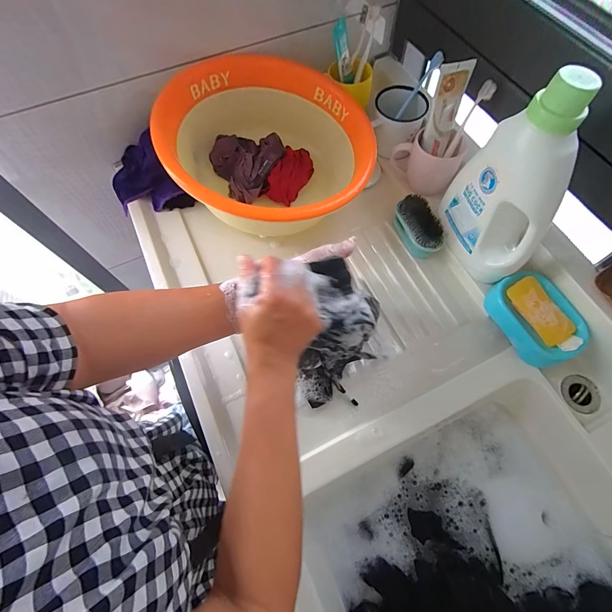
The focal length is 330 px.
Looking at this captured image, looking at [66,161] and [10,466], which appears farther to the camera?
[66,161]

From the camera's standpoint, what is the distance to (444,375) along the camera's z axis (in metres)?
0.494

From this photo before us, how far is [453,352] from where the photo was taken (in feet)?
1.687

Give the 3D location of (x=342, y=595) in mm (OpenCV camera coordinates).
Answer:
(54, 416, 463)

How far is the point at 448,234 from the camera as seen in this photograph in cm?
56.0

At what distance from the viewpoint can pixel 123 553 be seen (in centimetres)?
21.9

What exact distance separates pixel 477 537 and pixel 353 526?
0.623 feet

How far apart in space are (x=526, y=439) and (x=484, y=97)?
553 mm

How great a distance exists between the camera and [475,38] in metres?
0.645

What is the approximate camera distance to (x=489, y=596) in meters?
0.458

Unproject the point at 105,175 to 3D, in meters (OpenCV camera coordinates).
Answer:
(-0.394, -0.256, 0.672)

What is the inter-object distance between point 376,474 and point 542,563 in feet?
0.877

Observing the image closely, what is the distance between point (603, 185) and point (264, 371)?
531 mm

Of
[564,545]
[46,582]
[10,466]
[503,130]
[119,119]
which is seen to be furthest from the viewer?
[119,119]

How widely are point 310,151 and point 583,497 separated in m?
0.751

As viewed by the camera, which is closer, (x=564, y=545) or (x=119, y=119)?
(x=564, y=545)

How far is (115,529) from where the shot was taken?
22.3 cm

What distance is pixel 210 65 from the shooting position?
57.6cm

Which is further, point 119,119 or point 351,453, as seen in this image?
point 119,119

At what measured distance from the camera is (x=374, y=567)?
1.555 feet

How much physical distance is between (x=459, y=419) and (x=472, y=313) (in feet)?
0.610

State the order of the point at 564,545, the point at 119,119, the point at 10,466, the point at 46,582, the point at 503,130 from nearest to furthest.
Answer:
1. the point at 46,582
2. the point at 10,466
3. the point at 503,130
4. the point at 564,545
5. the point at 119,119

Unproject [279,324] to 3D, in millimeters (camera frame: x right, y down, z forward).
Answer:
(-25, 19, 332)
